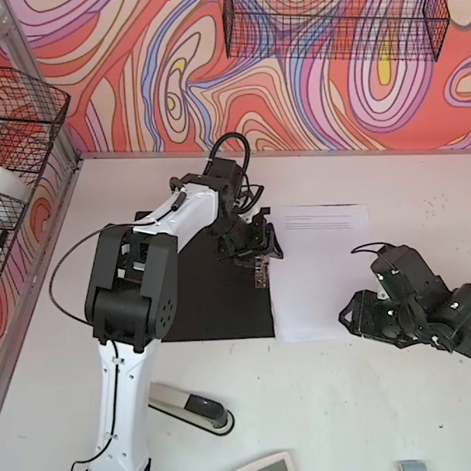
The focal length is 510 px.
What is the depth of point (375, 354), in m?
0.921
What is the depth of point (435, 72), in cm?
112.2
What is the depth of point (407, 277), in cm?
65.3
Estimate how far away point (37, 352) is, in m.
0.921
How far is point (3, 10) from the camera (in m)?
0.947
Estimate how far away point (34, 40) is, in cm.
102.9
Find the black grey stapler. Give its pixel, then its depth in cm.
(207, 414), 79.9 cm
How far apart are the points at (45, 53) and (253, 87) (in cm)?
43.2
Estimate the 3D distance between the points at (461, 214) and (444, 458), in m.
0.507
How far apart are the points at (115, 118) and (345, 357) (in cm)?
75.0
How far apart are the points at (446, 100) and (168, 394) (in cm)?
85.6
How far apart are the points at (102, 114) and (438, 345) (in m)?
0.919
